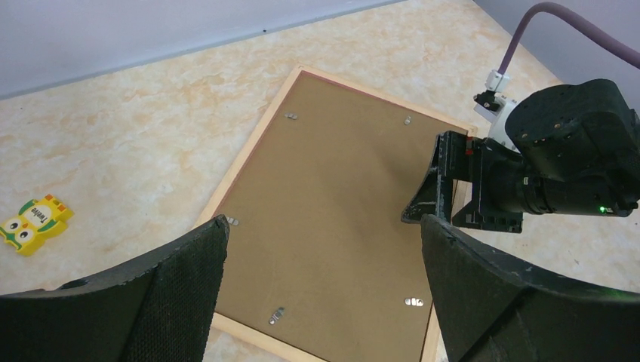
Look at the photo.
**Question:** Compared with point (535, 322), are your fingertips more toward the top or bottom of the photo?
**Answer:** top

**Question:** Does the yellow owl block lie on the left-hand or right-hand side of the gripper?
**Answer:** left

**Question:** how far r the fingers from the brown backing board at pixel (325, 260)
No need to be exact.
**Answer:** 30 cm

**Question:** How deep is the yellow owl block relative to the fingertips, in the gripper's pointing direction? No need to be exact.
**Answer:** 13 cm

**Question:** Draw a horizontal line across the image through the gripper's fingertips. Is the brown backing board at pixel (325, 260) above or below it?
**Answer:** below

